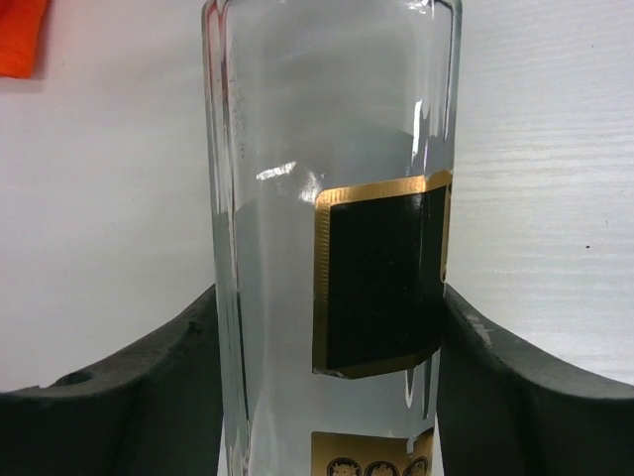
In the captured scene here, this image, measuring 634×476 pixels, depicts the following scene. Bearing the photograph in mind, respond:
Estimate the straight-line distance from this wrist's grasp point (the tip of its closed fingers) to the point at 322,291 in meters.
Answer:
0.043

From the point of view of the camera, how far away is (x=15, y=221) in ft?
0.817

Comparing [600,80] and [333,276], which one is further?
[600,80]

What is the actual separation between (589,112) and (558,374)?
0.466 ft

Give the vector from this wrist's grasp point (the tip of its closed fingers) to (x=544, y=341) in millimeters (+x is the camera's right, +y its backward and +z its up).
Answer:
(88, -22, -24)

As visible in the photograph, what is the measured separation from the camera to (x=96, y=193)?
234 millimetres

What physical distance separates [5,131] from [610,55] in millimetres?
310

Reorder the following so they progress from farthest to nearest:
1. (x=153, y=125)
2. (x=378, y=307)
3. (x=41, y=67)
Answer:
(x=41, y=67) → (x=153, y=125) → (x=378, y=307)

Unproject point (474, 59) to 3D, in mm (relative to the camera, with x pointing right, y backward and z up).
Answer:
(68, -182, 77)

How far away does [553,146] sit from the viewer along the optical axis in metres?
0.172

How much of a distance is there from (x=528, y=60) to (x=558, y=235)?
7.4 centimetres

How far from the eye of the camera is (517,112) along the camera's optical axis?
0.578ft

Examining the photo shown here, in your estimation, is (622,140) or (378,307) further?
(622,140)

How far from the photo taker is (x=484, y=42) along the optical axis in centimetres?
18.1

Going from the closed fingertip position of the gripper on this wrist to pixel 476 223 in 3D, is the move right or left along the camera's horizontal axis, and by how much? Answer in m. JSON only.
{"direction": "right", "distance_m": 0.062}

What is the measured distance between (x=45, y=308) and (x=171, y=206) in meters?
0.096

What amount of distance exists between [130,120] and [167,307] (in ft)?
0.328

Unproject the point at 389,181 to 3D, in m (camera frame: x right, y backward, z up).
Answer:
(0.018, -0.103, 0.014)

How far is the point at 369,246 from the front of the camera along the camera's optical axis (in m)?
0.104

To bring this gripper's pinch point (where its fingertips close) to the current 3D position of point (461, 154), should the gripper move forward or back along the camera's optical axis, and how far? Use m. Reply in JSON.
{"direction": "forward", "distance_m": 0.033}

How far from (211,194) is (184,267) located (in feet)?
0.127

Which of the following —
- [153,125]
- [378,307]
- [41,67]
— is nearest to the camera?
[378,307]

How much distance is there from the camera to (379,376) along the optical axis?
107 mm

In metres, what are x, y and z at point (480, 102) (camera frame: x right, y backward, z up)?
(0.071, -0.180, 0.058)

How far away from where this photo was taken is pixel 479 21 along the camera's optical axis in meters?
0.181

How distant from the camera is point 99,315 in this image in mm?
231

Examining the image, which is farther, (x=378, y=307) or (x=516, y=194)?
(x=516, y=194)
